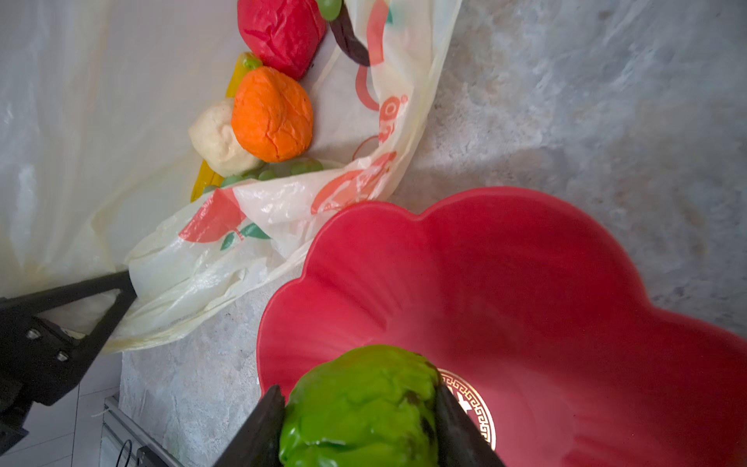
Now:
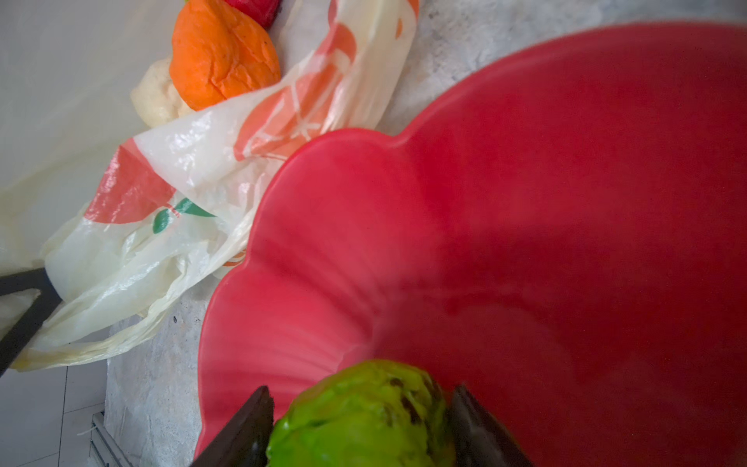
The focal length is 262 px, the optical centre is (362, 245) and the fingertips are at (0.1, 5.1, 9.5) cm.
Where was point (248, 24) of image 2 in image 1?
[293, 86]
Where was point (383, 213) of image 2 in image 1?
[403, 253]
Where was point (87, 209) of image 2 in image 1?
[181, 230]
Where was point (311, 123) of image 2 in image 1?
[362, 194]
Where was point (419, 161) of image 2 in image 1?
[430, 228]
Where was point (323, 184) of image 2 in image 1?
[364, 230]
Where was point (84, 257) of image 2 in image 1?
[167, 266]
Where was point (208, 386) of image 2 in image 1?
[266, 365]
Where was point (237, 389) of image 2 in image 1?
[286, 368]
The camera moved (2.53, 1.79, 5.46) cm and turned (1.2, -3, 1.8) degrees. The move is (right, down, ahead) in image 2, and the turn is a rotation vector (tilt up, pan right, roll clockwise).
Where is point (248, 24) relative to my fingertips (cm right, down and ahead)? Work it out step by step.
Match in image 1: (293, 86)
Lens distortion: small
Corrected for the turn = (293, 86) rotated by (-1.2, 3, -1.8) degrees = (303, 97)
Shift in y = 97 − 24 = 73 px
Pixels from centre = 97 − 245 = -148 px
Depth = (focal length × move down − pixels from centre × move ahead) / shift = (262 × 1.79 − (-148) × 5.46) / 73 = (468.98 − (-808.08)) / 73 = 1277.06 / 73 = 17.5 cm
Right of the camera ≈ -7.6 cm
Down from the camera ≈ -13.8 cm
Offset = (right, down, depth) − fingertips = (-7.6, -13.8, 17.5) − (0.1, 5.1, 9.5) = (-7.7, -18.9, 8.0) cm
If I closed now, would that point be between the fingertips? no
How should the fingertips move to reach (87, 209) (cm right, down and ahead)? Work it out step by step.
Match in image 1: (181, 230)
Lens distortion: small
Corrected for the turn = (181, 230) rotated by (-1.2, 3, -1.8) degrees = (200, 241)
Shift in x = 200 − 87 = 113 px
Pixels from centre = 200 − 362 = -162 px
Depth = (focal length × move right − pixels from centre × move ahead) / shift = (262 × 2.53 − (-162) × 5.46) / 113 = (662.86 − (-884.52)) / 113 = 1547.38 / 113 = 13.7 cm
Right of the camera = (x − centre x) × depth / focal length = (87 − 362) × 13.7 / 262 = -14.4 cm
Down from the camera = (y − centre y) × depth / focal length = (209 − 245) × 13.7 / 262 = -1.9 cm
Offset = (right, down, depth) − fingertips = (-14.4, -1.9, 13.7) − (0.1, 5.1, 9.5) = (-14.5, -7.0, 4.2) cm
If I closed now, would that point be between the fingertips? no
